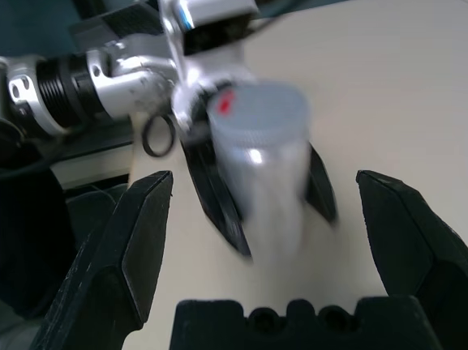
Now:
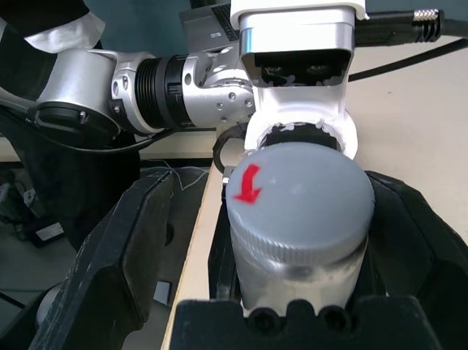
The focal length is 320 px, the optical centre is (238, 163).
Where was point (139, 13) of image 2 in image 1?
[23, 35]
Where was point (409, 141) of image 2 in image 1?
[310, 102]
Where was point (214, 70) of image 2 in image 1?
[117, 62]
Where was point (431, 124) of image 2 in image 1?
[325, 84]
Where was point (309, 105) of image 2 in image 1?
[210, 70]
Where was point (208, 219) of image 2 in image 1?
hidden
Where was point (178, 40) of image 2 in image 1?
hidden
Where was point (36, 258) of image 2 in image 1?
out of view
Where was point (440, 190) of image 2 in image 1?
[342, 135]
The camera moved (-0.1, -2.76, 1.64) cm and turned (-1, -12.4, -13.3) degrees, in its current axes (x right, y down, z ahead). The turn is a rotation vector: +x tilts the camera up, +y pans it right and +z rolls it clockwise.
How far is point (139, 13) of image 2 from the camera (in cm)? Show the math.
Match in image 1: (23, 35)
Lens distortion: small
Corrected for the turn = (23, 35) rotated by (1, 12.4, 13.3) degrees = (141, 7)
Disparity in y = 7 - 13 = -6 px, too small to triangulate
Depth by eye ≈ 104.2 cm
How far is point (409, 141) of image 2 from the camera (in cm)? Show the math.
Match in image 1: (310, 102)
Lens distortion: small
Corrected for the turn = (310, 102) rotated by (1, 12.4, 13.3) degrees = (402, 119)
Disparity in y = 119 - 141 = -22 px
Pixels from centre = 119 - 163 = -44 px
Depth = (focal length · move down - pixels from centre · move ahead) / disparity = (320 · (-2.76) - (-44) · 1.64) / (-22) = (-883.2 - (-72.16)) / (-22) = -811.04 / (-22) = 36.9 cm
